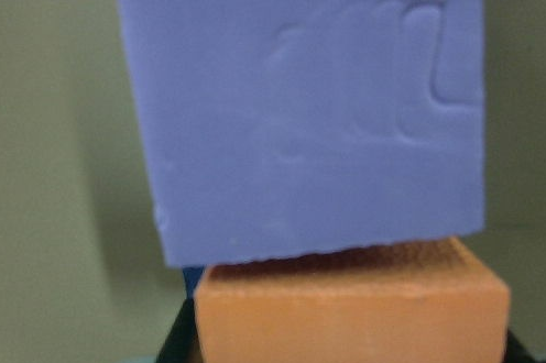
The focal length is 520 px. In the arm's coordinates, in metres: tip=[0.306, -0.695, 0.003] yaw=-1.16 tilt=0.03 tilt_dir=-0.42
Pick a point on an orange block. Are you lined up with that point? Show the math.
Orange block: at (355, 360)
Spot straight below the gripper: (334, 316)
Error right in the picture ≈ 0.000 m
Error up in the picture ≈ 0.018 m, ignoring height (the point only appears below the landing spot because of the viewpoint)
Picture right, in the arm's axes = (cos(yaw), sin(yaw)) = (cos(-1.16), sin(-1.16)) = (0.399, -0.917)
Picture up, in the arm's axes = (-sin(yaw), cos(yaw)) = (0.917, 0.399)
Move = error right × picture right + error up × picture up = 0.000 × (0.399, -0.917) + 0.018 × (0.917, 0.399) = (0.017, 0.007) m
New position = tip + move = (0.306, -0.695) + (0.017, 0.007) = (0.323, -0.688) m
Length of the move = √(0.017² + 0.007²) = 0.018 m
Lined up (within 0.02 m)? 0.018 < 0.02, so yes
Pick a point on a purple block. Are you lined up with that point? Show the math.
Purple block: at (310, 95)
Spot straight below the gripper: (334, 316)
Error right in the picture ≈ -0.008 m
Error up in the picture ≈ 0.068 m
Picture right, in the arm's axes = (cos(yaw), sin(yaw)) = (cos(-1.16), sin(-1.16)) = (0.399, -0.917)
Picture up, in the arm's axes = (-sin(yaw), cos(yaw)) = (0.917, 0.399)
Move = error right × picture right + error up × picture up = -0.008 × (0.399, -0.917) + 0.068 × (0.917, 0.399) = (0.059, 0.034) m
New position = tip + move = (0.306, -0.695) + (0.059, 0.034) = (0.365, -0.661) m
Length of the move = √(0.059² + 0.034²) = 0.068 m
Lined up (within 0.02 m)? 0.068 ≥ 0.02, so no
